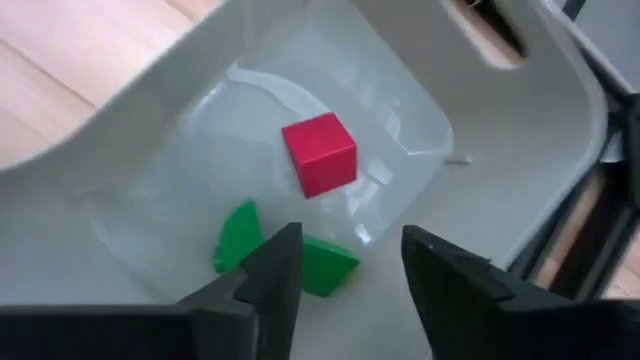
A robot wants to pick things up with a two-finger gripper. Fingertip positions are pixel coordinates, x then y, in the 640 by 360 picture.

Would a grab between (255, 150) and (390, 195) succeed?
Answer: No

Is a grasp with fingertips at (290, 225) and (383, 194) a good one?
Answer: No

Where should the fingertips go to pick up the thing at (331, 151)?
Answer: [[271, 171], [365, 139]]

